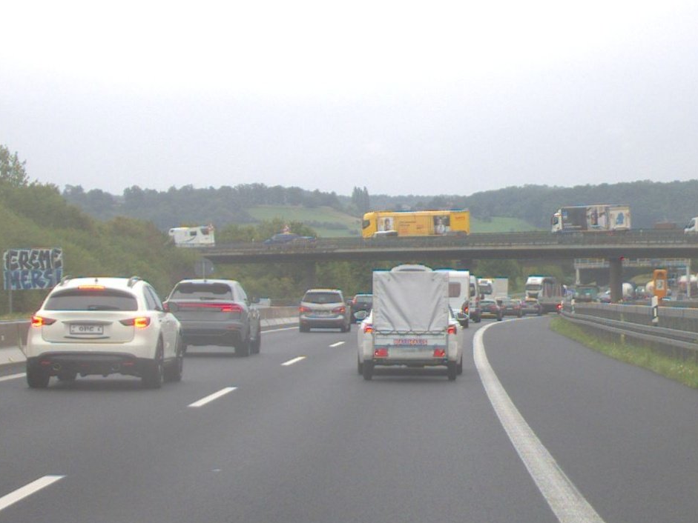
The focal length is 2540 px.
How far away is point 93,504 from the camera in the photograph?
18.0 meters

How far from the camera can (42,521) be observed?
16580 mm

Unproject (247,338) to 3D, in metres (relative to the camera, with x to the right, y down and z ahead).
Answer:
(-2.20, 1.67, 55.27)

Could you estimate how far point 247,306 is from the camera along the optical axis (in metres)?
55.2

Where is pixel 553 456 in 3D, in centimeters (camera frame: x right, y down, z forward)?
(185, 176, 2293)

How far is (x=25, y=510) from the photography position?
57.1 ft

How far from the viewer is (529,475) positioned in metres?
20.6

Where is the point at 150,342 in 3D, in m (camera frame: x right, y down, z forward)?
(-2.82, 1.15, 36.40)

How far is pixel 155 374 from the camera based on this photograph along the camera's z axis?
123 ft

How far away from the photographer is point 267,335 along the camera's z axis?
55.4 metres

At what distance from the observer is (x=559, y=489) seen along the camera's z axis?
19152mm

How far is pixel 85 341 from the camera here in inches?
1432
